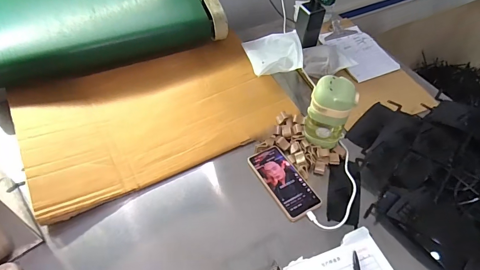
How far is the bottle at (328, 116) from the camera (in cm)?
67.3
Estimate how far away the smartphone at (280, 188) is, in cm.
65.6
